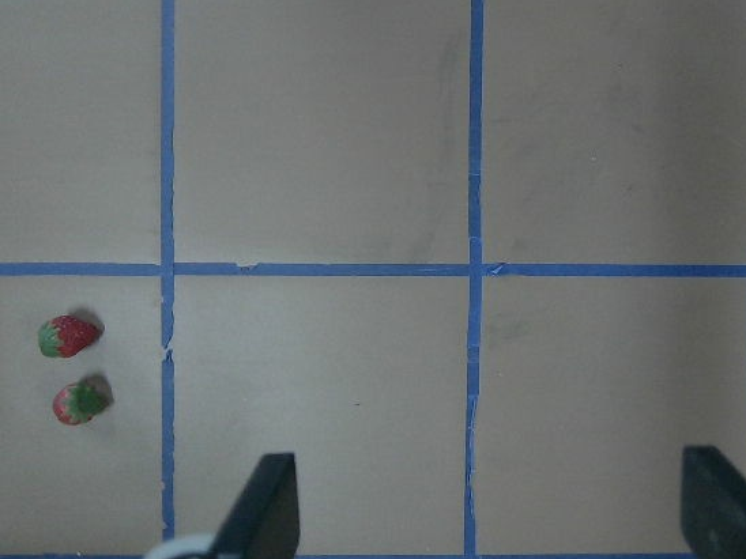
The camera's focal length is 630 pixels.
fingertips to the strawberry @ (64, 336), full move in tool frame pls Left 297 millimeters, down 50 millimeters, forward 310 millimeters.
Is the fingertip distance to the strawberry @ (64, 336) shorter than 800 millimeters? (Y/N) Y.
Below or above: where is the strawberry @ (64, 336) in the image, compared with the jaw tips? Above.
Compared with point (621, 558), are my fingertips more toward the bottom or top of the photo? Top.
